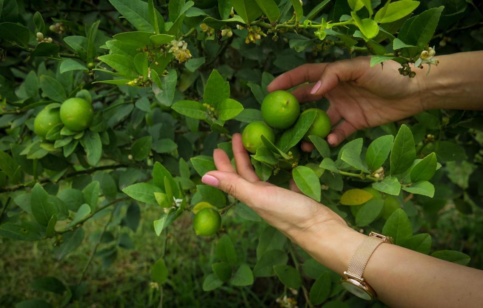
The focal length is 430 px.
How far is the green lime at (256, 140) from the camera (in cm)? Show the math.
Endpoints: (243, 146), (272, 129)
Actual size ≈ 3.8 cm
Size in pixels = √((272 − 243)² + (146 − 129)²) = 34 px
Depth = focal length × actual size / size in pixels = 430 × 3.8 / 34 = 48.1 cm
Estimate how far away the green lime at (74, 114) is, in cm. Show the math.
Endpoints: (76, 97), (76, 131)
Actual size ≈ 4.1 cm
Size in pixels = 131 − 97 = 34 px
Depth = focal length × actual size / size in pixels = 430 × 4.1 / 34 = 51.9 cm
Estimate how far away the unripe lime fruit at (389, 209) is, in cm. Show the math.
Endpoints: (381, 216), (398, 201)
Actual size ≈ 3.0 cm
Size in pixels = √((398 − 381)² + (216 − 201)²) = 23 px
Depth = focal length × actual size / size in pixels = 430 × 3.0 / 23 = 56.1 cm
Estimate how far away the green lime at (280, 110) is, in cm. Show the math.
Endpoints: (260, 110), (300, 110)
Actual size ≈ 4.4 cm
Size in pixels = 300 − 260 = 40 px
Depth = focal length × actual size / size in pixels = 430 × 4.4 / 40 = 47.3 cm
